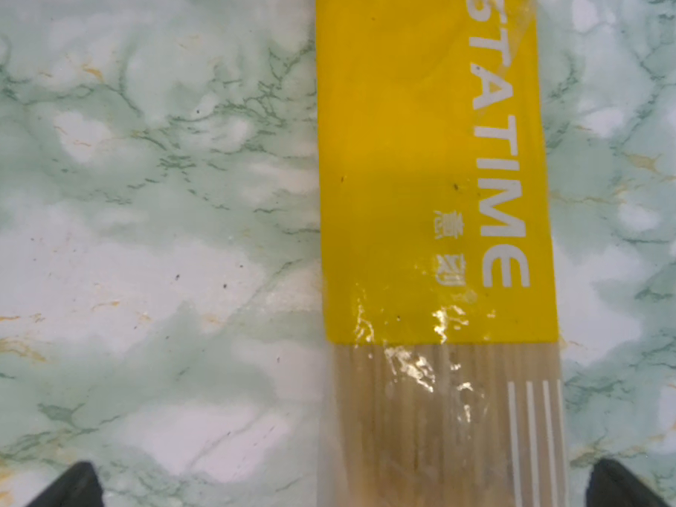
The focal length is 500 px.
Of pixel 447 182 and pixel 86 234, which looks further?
pixel 86 234

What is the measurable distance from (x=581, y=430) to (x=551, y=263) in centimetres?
6.2

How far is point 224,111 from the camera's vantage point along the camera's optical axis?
19.0cm

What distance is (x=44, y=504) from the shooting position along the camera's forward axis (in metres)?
0.08

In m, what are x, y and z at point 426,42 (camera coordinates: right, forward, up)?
(0.030, 0.160, 0.066)

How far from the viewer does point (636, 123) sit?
189 mm

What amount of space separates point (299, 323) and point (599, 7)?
0.17 meters

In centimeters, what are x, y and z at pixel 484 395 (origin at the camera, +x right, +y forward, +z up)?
(4.3, 15.1, -3.8)

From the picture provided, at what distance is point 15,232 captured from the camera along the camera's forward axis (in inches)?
7.40

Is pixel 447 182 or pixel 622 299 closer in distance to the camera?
pixel 447 182

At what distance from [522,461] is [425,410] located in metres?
0.03

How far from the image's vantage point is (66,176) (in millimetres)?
189

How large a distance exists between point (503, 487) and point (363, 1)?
147 mm

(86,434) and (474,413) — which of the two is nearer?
(474,413)

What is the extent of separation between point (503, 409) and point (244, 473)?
9.1 cm

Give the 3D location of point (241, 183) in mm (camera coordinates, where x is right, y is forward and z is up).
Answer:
(-36, 188, 26)

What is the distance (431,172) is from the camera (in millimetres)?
156

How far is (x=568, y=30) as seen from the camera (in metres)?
0.19

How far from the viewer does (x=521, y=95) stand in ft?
0.54

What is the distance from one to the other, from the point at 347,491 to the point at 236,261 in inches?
3.19

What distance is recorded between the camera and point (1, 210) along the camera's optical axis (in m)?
0.19
